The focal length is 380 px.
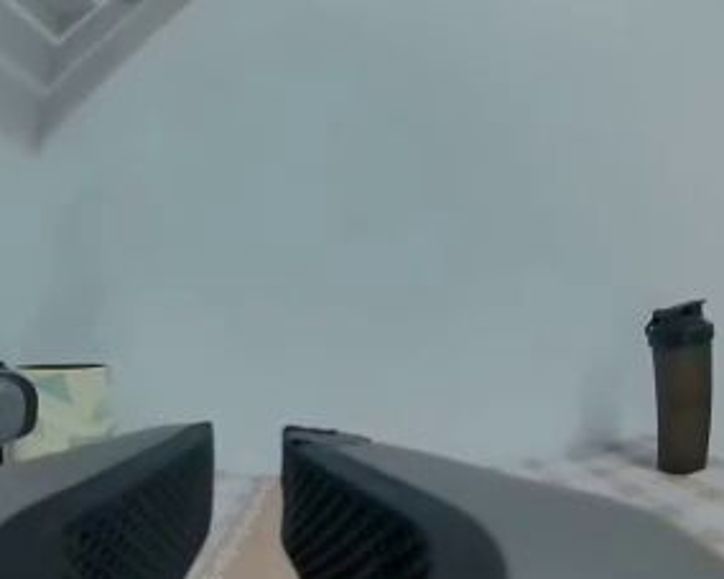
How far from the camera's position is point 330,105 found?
67.1 cm

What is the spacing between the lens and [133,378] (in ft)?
2.001

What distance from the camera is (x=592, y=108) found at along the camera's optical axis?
2.251 feet

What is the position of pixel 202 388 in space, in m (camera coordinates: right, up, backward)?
(-0.264, -0.178, -0.615)

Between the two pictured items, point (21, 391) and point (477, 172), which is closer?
point (21, 391)

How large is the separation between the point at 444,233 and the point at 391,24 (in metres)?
0.448

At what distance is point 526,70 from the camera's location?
27.17 inches

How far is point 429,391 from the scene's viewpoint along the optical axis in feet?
2.055

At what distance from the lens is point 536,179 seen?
0.665 m

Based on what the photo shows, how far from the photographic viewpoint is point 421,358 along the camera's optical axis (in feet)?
2.068

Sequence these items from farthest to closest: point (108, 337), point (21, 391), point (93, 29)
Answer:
point (93, 29) → point (108, 337) → point (21, 391)

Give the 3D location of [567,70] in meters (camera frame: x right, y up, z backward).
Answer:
(0.432, 0.413, -0.694)

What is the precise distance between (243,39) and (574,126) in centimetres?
68.7

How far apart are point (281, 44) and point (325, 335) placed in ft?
1.934

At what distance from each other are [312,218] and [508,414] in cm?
45.3

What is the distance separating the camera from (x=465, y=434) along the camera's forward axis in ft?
2.035

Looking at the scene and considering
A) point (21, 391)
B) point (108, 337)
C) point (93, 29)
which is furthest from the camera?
point (93, 29)

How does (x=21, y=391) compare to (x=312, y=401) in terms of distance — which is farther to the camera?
(x=312, y=401)

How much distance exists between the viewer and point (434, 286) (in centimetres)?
64.2

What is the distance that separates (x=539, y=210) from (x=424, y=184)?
20.3cm

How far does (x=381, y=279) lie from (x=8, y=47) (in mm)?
1020

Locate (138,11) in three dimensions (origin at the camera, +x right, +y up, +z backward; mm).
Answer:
(-525, 708, -702)
